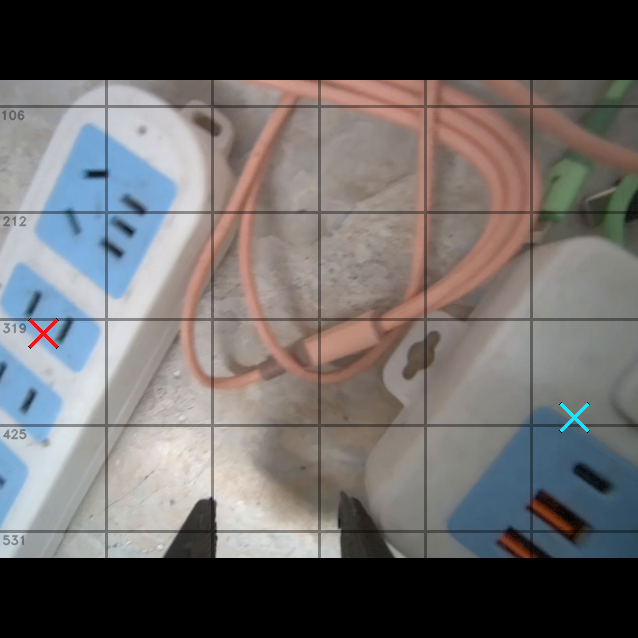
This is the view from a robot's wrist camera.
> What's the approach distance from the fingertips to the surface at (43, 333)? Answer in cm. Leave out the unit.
2.8
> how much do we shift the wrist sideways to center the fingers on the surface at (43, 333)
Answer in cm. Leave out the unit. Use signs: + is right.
-6.7
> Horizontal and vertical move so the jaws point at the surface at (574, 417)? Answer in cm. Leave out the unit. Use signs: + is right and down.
[6.2, -4.0]
